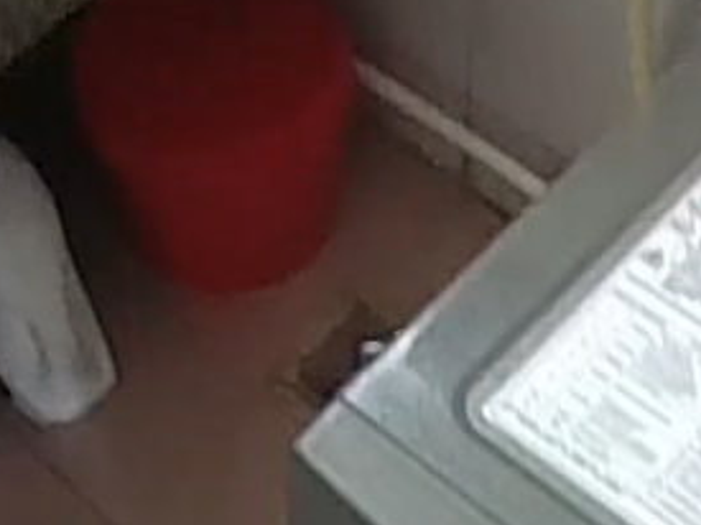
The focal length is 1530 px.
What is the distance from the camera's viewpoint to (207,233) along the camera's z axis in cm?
151.2

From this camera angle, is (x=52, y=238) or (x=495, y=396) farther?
(x=52, y=238)

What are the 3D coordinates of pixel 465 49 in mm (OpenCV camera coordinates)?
(114, -211, 1516)

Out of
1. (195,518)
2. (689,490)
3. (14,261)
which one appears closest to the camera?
(689,490)

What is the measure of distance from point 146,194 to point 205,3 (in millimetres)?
192

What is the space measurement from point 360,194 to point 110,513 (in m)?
0.410

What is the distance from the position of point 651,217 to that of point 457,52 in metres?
0.914

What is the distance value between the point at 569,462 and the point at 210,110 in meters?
0.962

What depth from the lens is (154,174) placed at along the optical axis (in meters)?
1.466

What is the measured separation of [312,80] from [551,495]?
3.286 feet

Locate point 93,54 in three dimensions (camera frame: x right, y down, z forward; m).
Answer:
(-0.237, -0.191, 1.398)

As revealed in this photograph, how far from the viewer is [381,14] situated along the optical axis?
1505mm

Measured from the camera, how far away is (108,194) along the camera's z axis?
1.449 metres

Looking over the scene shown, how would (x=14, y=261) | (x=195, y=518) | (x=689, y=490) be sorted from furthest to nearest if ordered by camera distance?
(x=195, y=518) > (x=14, y=261) > (x=689, y=490)

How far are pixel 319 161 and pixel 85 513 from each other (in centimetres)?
42.3

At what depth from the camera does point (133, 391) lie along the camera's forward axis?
1.516 m

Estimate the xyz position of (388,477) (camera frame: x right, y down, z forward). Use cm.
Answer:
(1.4, 7.9, 56.2)

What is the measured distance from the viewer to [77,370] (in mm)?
1475

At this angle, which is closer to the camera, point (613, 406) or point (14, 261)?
point (613, 406)

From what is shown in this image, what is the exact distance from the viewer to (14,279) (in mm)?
1410

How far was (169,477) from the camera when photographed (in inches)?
60.59

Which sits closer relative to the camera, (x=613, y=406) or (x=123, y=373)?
(x=613, y=406)

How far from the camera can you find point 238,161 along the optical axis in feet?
4.949
